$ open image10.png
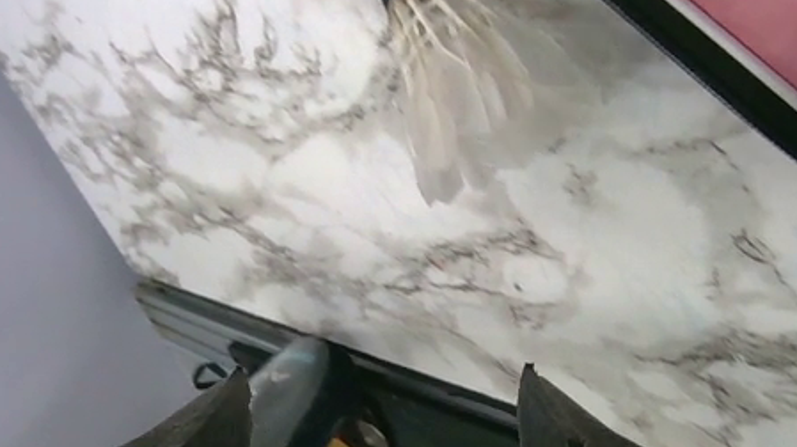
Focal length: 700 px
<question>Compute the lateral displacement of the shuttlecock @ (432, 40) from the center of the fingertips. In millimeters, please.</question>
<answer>13 mm right</answer>
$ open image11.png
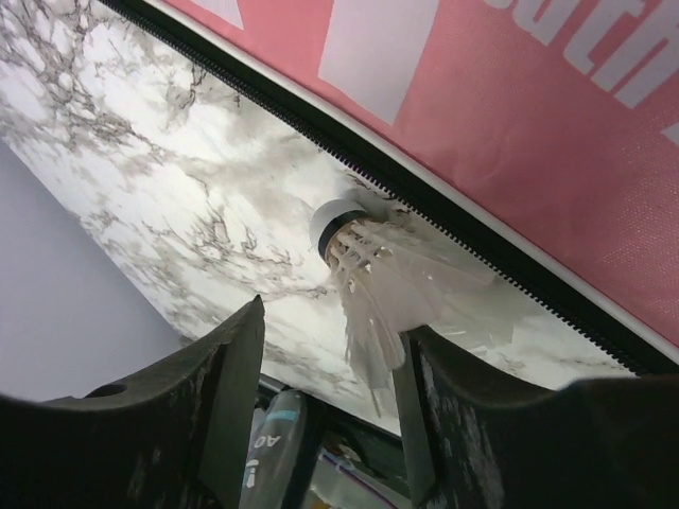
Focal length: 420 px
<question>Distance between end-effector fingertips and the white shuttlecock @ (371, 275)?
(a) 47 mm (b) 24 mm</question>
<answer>b</answer>
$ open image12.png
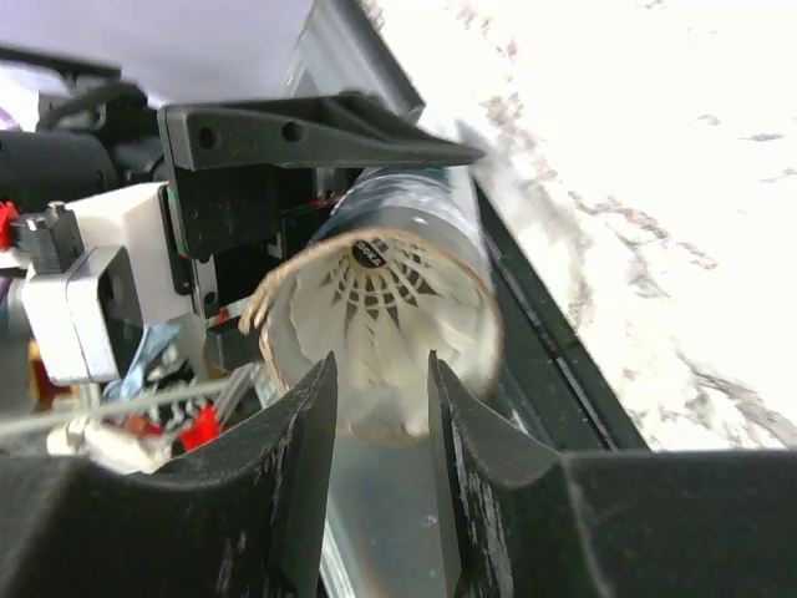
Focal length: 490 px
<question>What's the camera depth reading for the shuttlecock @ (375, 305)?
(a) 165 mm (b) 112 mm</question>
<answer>a</answer>
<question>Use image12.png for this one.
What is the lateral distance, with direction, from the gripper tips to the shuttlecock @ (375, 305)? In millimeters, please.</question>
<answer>3 mm left</answer>
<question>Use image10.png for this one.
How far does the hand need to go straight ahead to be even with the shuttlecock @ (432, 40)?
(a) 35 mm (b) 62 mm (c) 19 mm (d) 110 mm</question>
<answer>d</answer>
